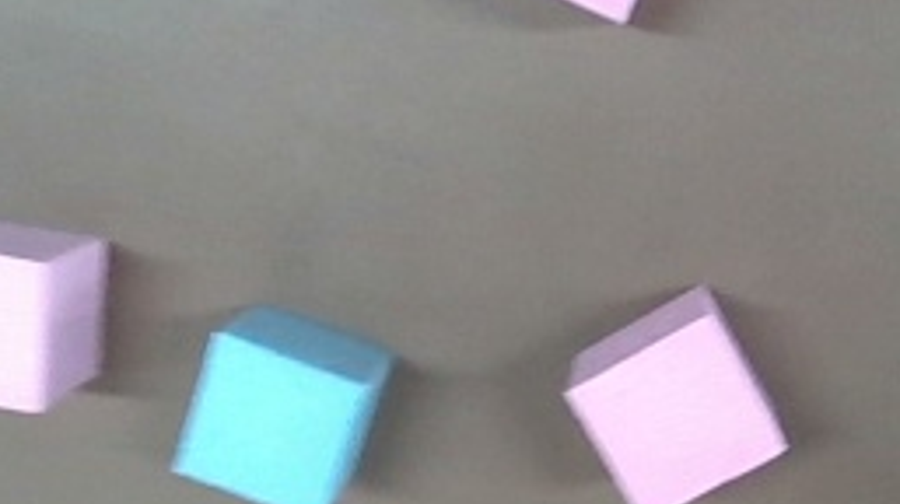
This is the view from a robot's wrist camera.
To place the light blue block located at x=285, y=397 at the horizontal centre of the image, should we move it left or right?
Right

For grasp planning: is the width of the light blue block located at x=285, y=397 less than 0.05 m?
No

